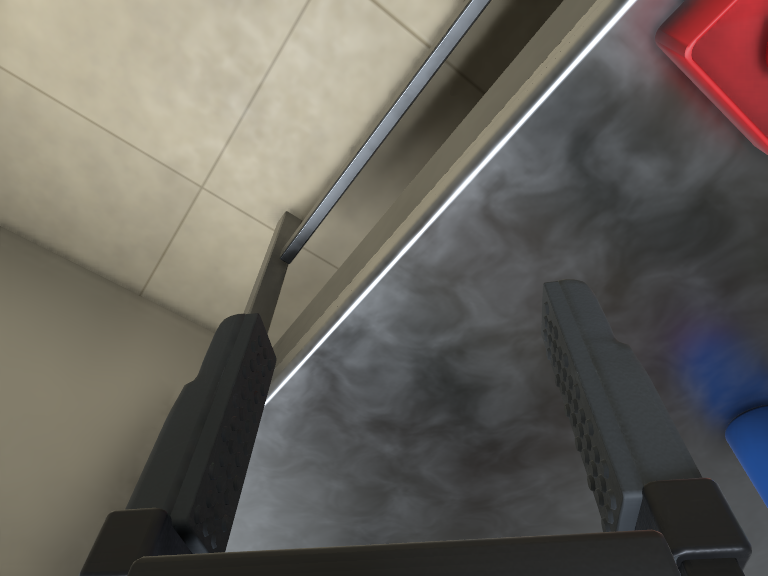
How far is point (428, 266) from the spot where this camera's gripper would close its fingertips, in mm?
289

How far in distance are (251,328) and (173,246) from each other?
141.6 cm

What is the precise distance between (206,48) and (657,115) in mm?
1040

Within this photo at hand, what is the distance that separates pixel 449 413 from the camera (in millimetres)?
523

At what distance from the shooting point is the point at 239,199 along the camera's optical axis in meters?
1.332

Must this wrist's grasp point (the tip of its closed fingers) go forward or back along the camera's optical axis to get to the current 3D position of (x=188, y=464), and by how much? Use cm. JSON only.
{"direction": "back", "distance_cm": 3.6}

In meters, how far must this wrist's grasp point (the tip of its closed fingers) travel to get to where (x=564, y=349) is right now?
0.041

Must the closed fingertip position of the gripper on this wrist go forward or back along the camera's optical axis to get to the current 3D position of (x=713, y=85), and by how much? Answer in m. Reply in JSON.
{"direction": "forward", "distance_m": 0.155}

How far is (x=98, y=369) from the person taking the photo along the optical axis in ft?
4.240

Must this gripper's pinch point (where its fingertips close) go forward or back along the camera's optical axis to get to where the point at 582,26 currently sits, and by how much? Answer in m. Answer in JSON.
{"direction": "forward", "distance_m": 0.192}

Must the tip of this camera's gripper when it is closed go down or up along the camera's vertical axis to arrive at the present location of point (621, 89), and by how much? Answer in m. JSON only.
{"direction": "up", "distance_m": 0.136}

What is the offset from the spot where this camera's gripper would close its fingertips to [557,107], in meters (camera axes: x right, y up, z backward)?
(0.109, 0.127, -0.208)

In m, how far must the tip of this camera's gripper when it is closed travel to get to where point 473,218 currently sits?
0.273

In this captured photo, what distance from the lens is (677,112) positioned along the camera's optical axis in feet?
1.110

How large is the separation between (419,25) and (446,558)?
1.173 meters

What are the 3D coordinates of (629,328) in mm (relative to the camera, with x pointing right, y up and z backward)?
(214, -35, -450)

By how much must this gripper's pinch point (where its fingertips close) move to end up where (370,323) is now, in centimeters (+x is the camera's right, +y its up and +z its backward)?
(-1.6, -2.2, -32.4)

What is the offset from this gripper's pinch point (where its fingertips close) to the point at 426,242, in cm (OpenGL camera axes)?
(2.9, 4.4, -27.2)

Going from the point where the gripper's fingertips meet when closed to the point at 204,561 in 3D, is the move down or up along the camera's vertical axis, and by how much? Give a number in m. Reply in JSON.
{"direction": "down", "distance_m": 0.027}

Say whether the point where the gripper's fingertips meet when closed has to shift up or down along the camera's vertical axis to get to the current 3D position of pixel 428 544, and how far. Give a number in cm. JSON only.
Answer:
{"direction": "down", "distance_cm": 2.4}
